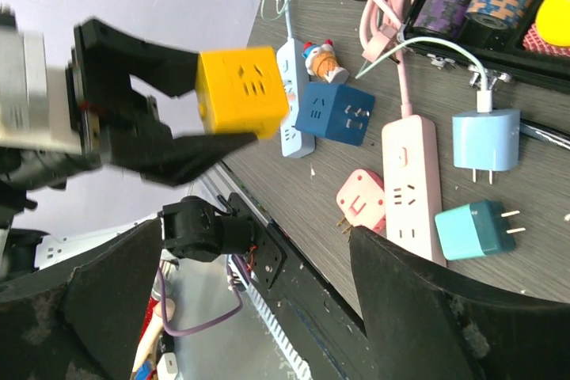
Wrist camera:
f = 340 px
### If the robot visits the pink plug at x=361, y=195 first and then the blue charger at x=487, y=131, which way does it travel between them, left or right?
Right.

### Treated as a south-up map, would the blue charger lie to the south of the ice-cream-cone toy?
No.

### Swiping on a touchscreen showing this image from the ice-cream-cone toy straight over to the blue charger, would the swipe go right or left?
Right.

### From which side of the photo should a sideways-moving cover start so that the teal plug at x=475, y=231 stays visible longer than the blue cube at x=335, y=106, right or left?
Left.

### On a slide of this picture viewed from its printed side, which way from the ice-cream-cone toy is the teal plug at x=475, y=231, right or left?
Right.

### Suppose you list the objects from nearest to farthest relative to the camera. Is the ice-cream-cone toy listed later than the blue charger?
Yes.

